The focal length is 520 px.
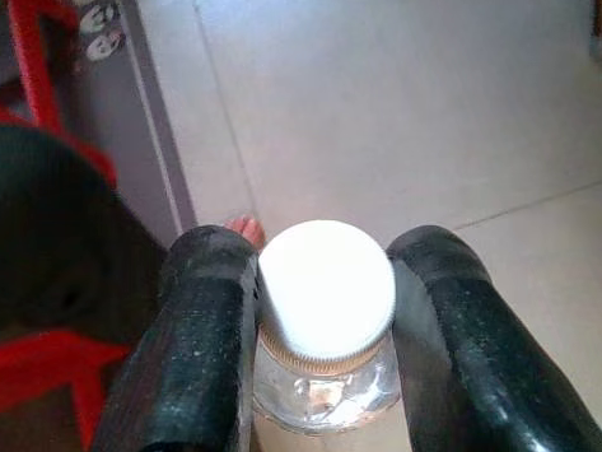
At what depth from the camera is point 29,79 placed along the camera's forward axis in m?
0.716

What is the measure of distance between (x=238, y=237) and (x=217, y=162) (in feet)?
2.226

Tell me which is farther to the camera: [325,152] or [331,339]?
[325,152]

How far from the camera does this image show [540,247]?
0.634 metres

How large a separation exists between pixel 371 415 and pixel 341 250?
0.040 meters

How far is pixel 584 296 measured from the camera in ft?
2.030

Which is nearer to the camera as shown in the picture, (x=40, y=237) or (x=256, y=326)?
(x=256, y=326)

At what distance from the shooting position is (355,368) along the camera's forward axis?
0.091 m

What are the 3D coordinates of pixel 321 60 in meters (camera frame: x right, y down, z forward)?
(0.028, -0.234, 0.733)

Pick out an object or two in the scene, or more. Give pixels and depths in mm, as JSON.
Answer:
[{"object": "white ribbed screw cap", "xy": [326, 292], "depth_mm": 89}, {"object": "tiled floor", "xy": [410, 89], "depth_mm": 691}]

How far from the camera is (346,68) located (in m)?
0.720

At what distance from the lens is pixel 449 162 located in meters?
0.666

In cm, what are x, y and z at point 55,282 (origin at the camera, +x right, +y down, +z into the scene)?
(-18.3, 4.2, 37.8)

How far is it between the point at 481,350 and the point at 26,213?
347 millimetres

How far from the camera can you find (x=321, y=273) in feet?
0.297

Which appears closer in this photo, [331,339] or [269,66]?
[331,339]

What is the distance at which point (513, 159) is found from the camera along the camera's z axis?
650 mm
